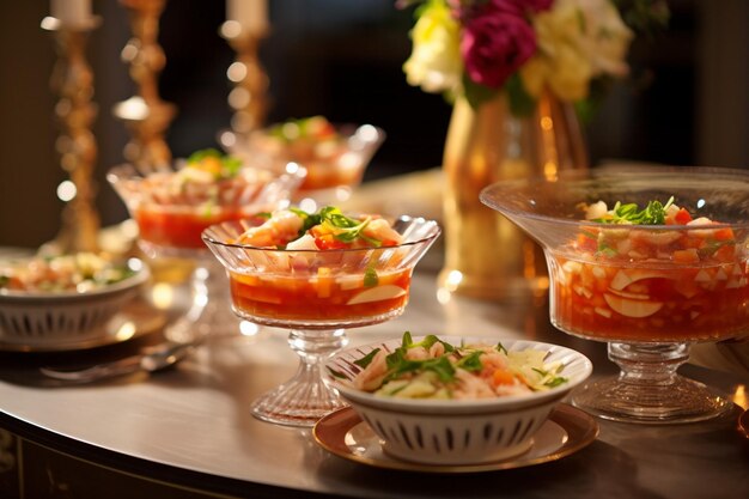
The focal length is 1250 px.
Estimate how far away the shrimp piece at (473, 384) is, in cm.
150.8
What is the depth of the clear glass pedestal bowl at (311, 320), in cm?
179.6
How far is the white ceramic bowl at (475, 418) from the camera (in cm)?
149.7
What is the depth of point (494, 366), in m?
1.57
